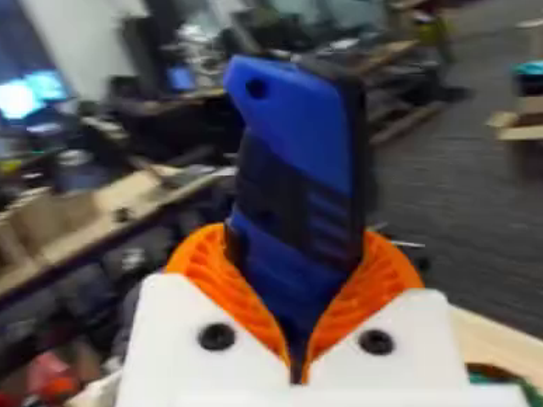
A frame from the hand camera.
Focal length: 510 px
please estimate depth for the spot at pixel (10, 386)
Options: 3.7 ft | 12.3 ft | 6.7 ft
3.7 ft

Find the distance between the spot at pixel (133, 35) and the camera.
Options: 16.9 ft | 30.5 ft
16.9 ft

quick check: the spot at pixel (474, 115) or the spot at pixel (136, 48) closer to cam?
Options: the spot at pixel (474, 115) | the spot at pixel (136, 48)
the spot at pixel (474, 115)

